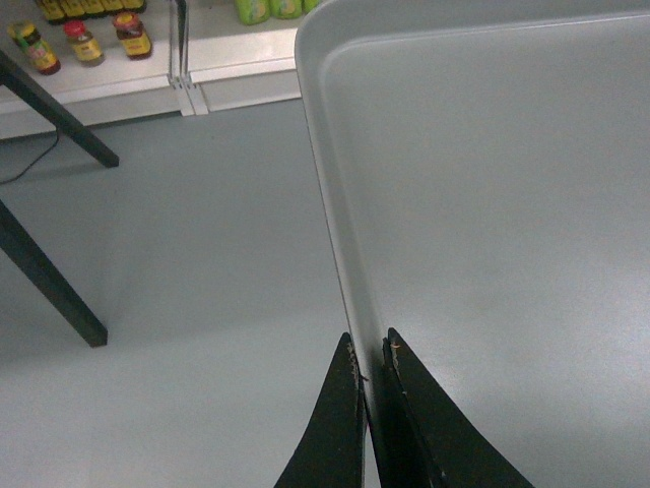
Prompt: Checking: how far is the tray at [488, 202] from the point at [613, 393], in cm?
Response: Approximately 6.0 centimeters.

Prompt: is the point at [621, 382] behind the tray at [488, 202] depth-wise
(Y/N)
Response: N.

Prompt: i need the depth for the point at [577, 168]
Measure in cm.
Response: Somewhere near 13.1 centimeters.

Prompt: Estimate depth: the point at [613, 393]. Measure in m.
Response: Depth: 0.097 meters.

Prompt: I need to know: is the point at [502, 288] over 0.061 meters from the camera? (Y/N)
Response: Y.

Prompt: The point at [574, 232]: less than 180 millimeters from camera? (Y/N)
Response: Y.

